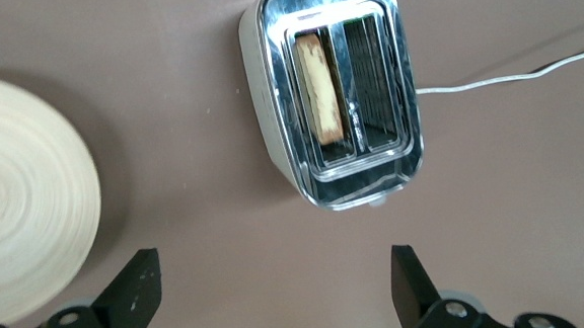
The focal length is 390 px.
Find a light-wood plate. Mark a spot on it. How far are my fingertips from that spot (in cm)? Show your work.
Where the fingertips would meet: at (276, 253), depth ≈ 16.4 cm
Light-wood plate: at (38, 184), depth ≈ 46.3 cm
Forward = object depth - fingertip depth = 46.3 - 16.4 = 29.9 cm
Right of the fingertips ≈ -30.4 cm
Down from the fingertips ≈ 2.8 cm
Total distance = √(forward² + right² + down²) = √(29.9² + (-30.4)² + 2.8²) = 42.7 cm
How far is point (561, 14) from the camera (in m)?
0.69
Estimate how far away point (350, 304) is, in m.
0.64
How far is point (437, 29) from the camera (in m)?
0.62
